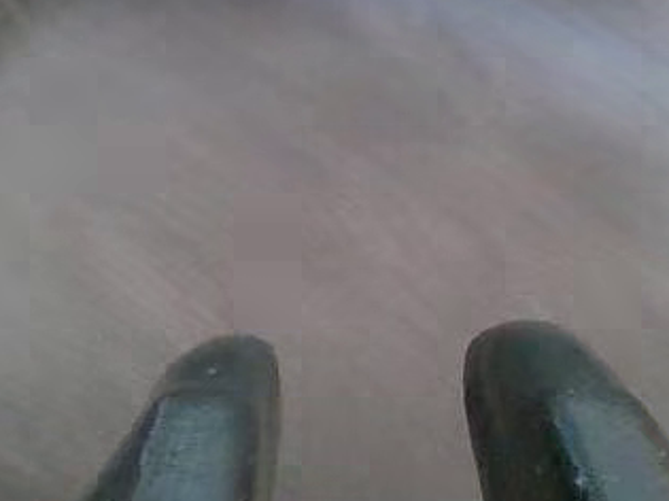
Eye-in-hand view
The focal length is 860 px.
The spot at 132,56 farther than the spot at 198,164 by? (in cm) Roughly is fine. Reply in plain English. Around 6 centimetres, I think.
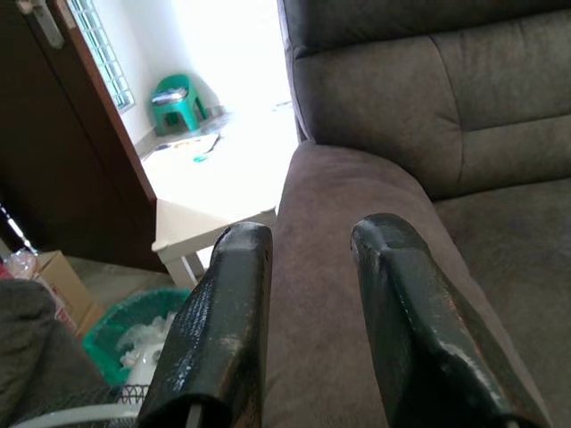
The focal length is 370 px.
The spot at 425,186 farther than the spot at 219,261 by? (in cm) Roughly is fine. Reply in plain English. Around 64 centimetres, I think.
